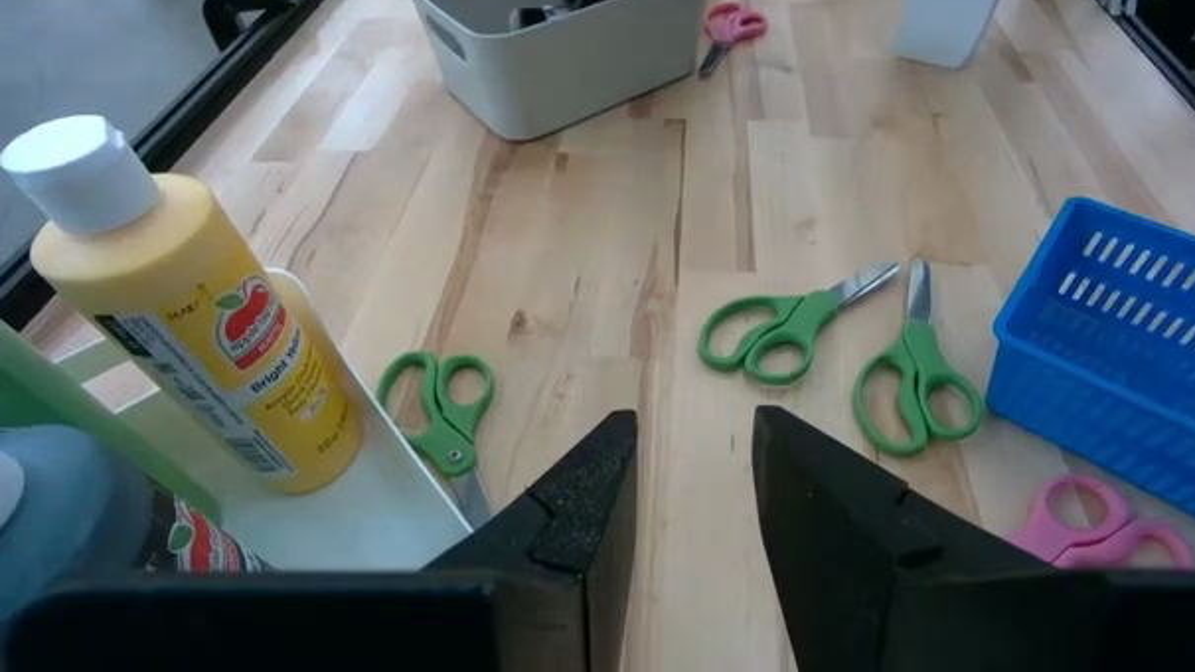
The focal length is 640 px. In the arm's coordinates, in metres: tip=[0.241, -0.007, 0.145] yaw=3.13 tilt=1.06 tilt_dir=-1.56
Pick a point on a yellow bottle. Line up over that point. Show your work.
Yellow bottle: at (143, 255)
Spot straight below the gripper: (681, 665)
Error right in the picture ≈ -0.151 m
Error up in the picture ≈ 0.073 m
Picture right, in the arm's axes = (cos(yaw), sin(yaw)) = (cos(3.13), sin(3.13)) = (-1.000, 0.012)
Picture up, in the arm's axes = (-sin(yaw), cos(yaw)) = (-0.012, -1.000)
Move = error right × picture right + error up × picture up = -0.151 × (-1.000, 0.012) + 0.073 × (-0.012, -1.000) = (0.150, -0.075) m
Goal = tip + move = (0.241, -0.007) + (0.150, -0.075) = (0.391, -0.082) m
Length of the move = √(0.150² + (-0.075)²) = 0.168 m
Lined up already (within 0.02 m)? 0.168 ≥ 0.02, so no
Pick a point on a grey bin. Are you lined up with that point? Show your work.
Grey bin: at (538, 78)
Spot straight below the gripper: (681, 665)
Error right in the picture ≈ -0.080 m
Error up in the picture ≈ 0.333 m
Picture right, in the arm's axes = (cos(yaw), sin(yaw)) = (cos(3.13), sin(3.13)) = (-1.000, 0.012)
Picture up, in the arm's axes = (-sin(yaw), cos(yaw)) = (-0.012, -1.000)
Move = error right × picture right + error up × picture up = -0.080 × (-1.000, 0.012) + 0.333 × (-0.012, -1.000) = (0.076, -0.334) m
Goal = tip + move = (0.241, -0.007) + (0.076, -0.334) = (0.317, -0.341) m
Length of the move = √(0.076² + (-0.334)²) = 0.343 m
Lined up (within 0.02 m)? 0.343 ≥ 0.02, so no
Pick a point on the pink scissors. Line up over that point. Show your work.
Pink scissors: at (1095, 546)
Spot straight below the gripper: (681, 665)
Error right in the picture ≈ 0.166 m
Error up in the picture ≈ 0.040 m
Picture right, in the arm's axes = (cos(yaw), sin(yaw)) = (cos(3.13), sin(3.13)) = (-1.000, 0.012)
Picture up, in the arm's axes = (-sin(yaw), cos(yaw)) = (-0.012, -1.000)
Move = error right × picture right + error up × picture up = 0.166 × (-1.000, 0.012) + 0.040 × (-0.012, -1.000) = (-0.166, -0.038) m
Goal = tip + move = (0.241, -0.007) + (-0.166, -0.038) = (0.075, -0.045) m
Length of the move = √((-0.166)² + (-0.038)²) = 0.170 m
Lined up already (within 0.02 m)? 0.170 ≥ 0.02, so no
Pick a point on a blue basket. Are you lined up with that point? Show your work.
Blue basket: at (1130, 323)
Spot straight below the gripper: (681, 665)
Error right in the picture ≈ 0.230 m
Error up in the picture ≈ 0.150 m
Picture right, in the arm's axes = (cos(yaw), sin(yaw)) = (cos(3.13), sin(3.13)) = (-1.000, 0.012)
Picture up, in the arm's axes = (-sin(yaw), cos(yaw)) = (-0.012, -1.000)
Move = error right × picture right + error up × picture up = 0.230 × (-1.000, 0.012) + 0.150 × (-0.012, -1.000) = (-0.232, -0.147) m
Goal = tip + move = (0.241, -0.007) + (-0.232, -0.147) = (0.009, -0.154) m
Length of the move = √((-0.232)² + (-0.147)²) = 0.275 m
Lined up (within 0.02 m)? 0.275 ≥ 0.02, so no
